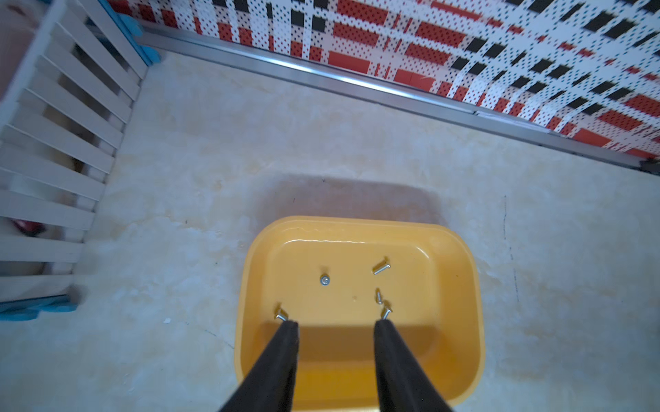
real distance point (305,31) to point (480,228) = 38.1 cm
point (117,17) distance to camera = 25.1 cm
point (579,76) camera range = 34.9 cm
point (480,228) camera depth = 34.2 cm
